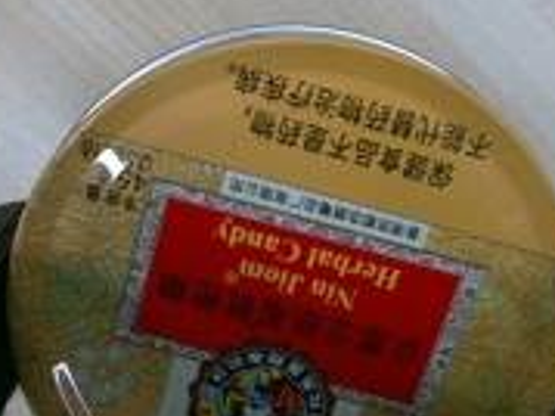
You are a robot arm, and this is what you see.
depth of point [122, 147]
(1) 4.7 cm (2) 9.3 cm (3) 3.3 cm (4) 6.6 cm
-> 4
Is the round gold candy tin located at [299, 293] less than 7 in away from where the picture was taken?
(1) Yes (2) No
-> 1
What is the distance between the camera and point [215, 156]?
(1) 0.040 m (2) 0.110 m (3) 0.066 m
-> 3
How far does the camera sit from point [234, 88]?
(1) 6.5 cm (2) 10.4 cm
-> 1
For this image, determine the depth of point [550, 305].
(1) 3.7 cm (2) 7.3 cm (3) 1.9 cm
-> 2
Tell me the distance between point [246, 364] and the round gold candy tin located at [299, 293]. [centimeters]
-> 1.0 cm.
